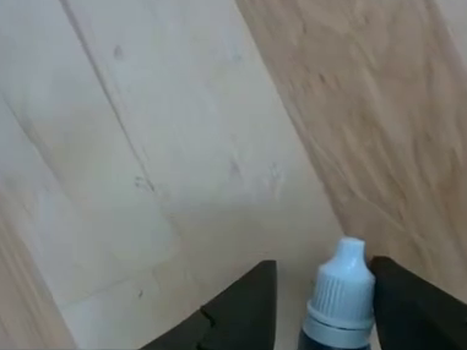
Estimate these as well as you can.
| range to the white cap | 9 cm. |
